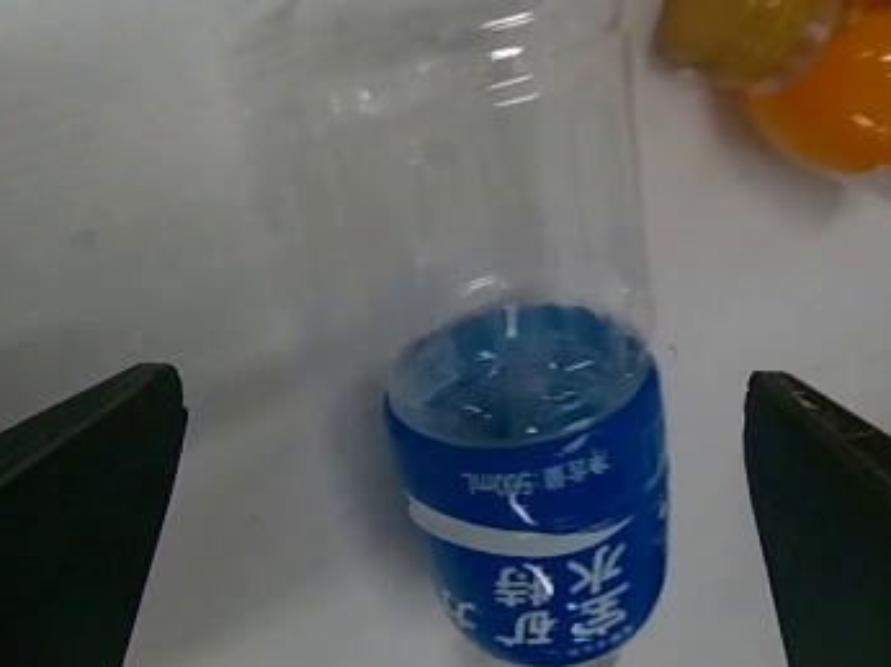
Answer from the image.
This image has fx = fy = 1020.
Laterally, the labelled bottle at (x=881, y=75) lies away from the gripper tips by 105 mm to the right.
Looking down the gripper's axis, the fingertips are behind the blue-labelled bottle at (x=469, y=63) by 76 mm.
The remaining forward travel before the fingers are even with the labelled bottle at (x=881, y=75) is 124 mm.
